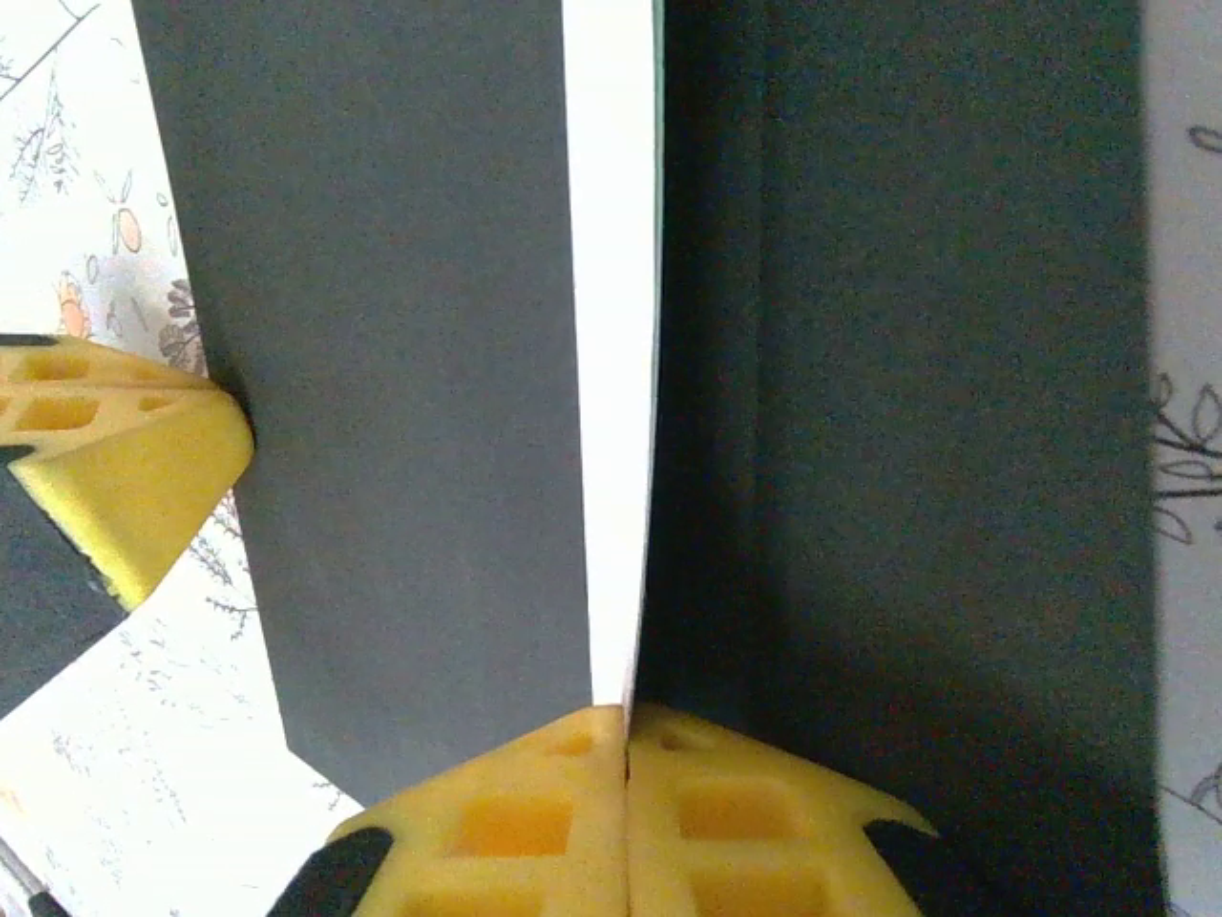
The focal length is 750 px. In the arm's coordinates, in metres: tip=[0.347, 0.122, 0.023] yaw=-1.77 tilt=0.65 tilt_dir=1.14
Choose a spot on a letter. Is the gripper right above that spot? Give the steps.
Letter: pixel (611, 287)
Going straight down, the gripper lands at: (668, 702)
Offset right in the image ≈ -0.004 m
Offset up in the image ≈ 0.055 m
Image right, in the arm's axes = (cos(yaw), sin(yaw)) = (cos(-1.77), sin(-1.77)) = (-0.198, -0.980)
Image up, in the arm's axes = (-sin(yaw), cos(yaw)) = (0.980, -0.198)
Move = offset right × image right + offset up × image up = -0.004 × (-0.198, -0.980) + 0.055 × (0.980, -0.198) = (0.055, -0.007) m
New position = tip + move = (0.347, 0.122) + (0.055, -0.007) = (0.402, 0.115) m
Distance to move = √(0.055² + (-0.007)²) = 0.055 m
Lined up (within 0.02 m)? 0.055 ≥ 0.02, so no
